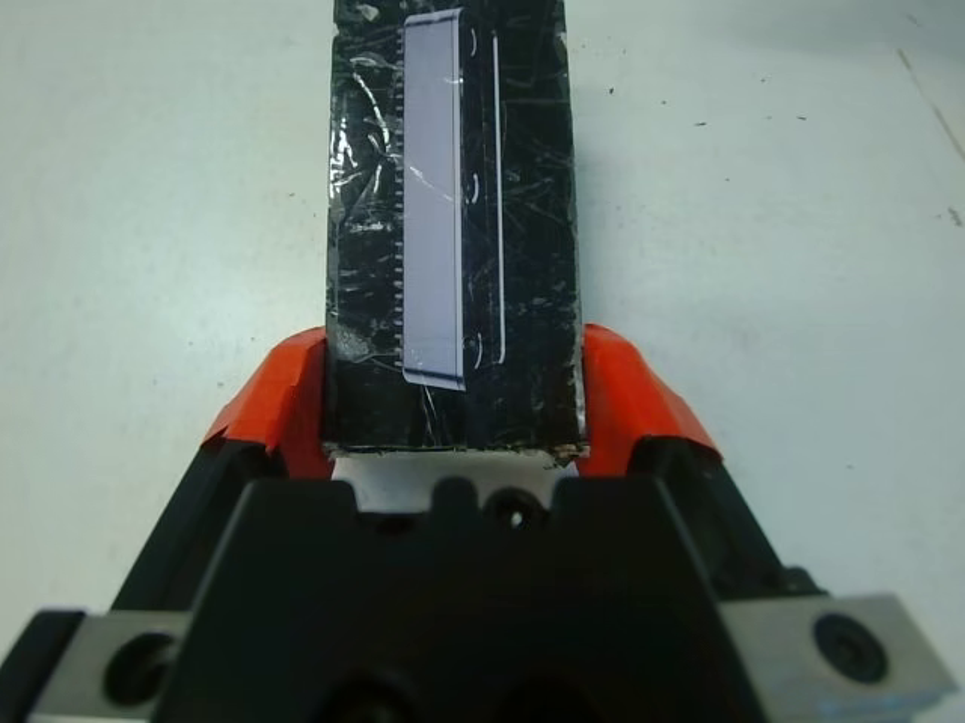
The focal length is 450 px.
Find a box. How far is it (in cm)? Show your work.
Position in the image: (454, 323)
Opposite edges: (329, 224), (575, 229)
Apparent span = √((575 - 329)² + (229 - 224)²) = 246 px
True span ≈ 5.8 cm
Distance = focal length × true span / apparent span = 450 × 5.8 / 246 = 10.6 cm
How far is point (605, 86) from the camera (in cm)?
15.1
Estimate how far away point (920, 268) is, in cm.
13.8
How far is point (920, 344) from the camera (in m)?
0.130
